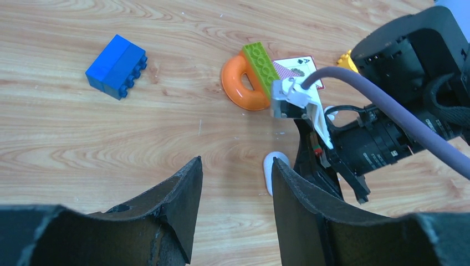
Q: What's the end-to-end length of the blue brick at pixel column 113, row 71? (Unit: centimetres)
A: Around 6.8 centimetres
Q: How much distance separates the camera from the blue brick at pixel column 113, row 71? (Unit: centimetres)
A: Around 27.5 centimetres
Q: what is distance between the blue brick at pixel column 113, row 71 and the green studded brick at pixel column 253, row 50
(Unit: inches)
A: Around 7.7 inches
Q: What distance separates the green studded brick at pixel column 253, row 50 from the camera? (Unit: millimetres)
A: Around 361 millimetres
